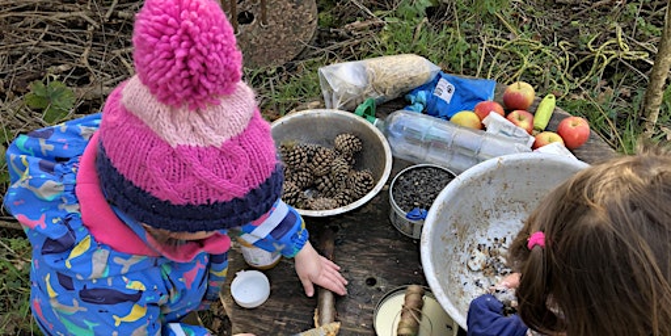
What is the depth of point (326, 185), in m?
2.15
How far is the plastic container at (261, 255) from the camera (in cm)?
190.4
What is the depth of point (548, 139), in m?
2.21
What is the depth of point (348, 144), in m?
2.19
